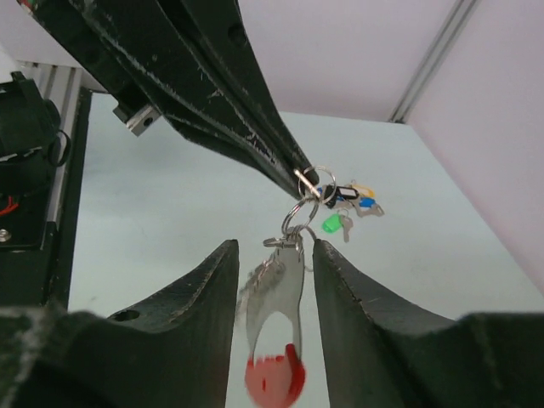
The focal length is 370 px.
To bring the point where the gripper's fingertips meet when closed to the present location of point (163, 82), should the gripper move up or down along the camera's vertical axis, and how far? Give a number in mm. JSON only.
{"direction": "up", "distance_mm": 63}

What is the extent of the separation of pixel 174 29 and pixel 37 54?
0.674 meters

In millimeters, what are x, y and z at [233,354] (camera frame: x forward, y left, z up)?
(399, 42, -165)

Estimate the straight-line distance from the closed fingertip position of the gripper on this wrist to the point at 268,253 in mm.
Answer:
359

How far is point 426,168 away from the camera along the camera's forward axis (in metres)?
0.769

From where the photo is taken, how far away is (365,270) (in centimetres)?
53.1

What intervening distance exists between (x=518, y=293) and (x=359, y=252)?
28.2 cm

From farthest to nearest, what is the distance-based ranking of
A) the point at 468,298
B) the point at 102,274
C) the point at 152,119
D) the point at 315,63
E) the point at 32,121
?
1. the point at 315,63
2. the point at 468,298
3. the point at 102,274
4. the point at 32,121
5. the point at 152,119

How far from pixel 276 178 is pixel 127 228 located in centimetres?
35.4

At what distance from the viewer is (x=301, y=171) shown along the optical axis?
175 mm

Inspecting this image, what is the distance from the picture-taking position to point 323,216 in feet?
1.913

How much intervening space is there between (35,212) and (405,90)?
2.649 ft

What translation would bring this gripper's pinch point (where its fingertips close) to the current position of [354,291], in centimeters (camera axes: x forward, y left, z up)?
(-5.9, -1.9, -0.4)

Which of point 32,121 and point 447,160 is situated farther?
point 447,160

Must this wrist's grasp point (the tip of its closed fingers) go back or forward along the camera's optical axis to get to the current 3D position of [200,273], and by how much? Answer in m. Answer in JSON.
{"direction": "back", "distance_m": 0.045}

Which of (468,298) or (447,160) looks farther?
(447,160)

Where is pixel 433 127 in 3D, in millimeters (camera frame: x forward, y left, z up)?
(829, -369, 174)

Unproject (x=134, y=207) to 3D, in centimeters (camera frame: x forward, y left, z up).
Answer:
(50.0, 18.7, -0.5)

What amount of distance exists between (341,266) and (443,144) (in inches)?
31.21

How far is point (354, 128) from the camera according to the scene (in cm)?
80.2

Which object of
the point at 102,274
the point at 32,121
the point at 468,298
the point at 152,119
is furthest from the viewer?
the point at 468,298

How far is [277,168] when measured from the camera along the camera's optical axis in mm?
170

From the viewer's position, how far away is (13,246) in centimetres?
40.4

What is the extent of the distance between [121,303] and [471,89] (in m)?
0.745

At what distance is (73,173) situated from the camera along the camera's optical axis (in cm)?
51.9

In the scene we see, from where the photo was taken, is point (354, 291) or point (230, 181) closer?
point (354, 291)

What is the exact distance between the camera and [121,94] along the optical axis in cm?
17.9
